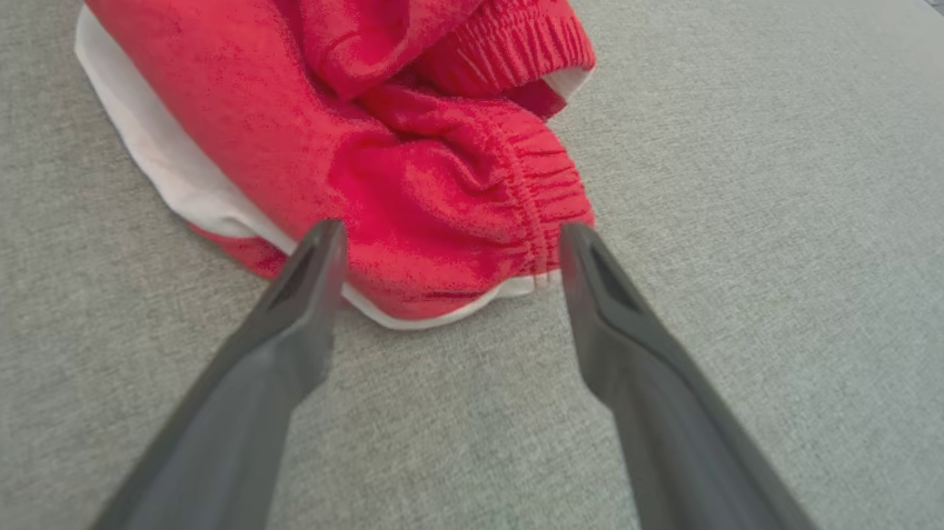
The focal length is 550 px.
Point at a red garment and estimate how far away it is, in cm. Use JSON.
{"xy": [299, 49], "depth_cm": 12.8}
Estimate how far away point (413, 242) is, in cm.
12.6
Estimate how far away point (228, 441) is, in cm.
6.7
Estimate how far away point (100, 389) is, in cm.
12.1
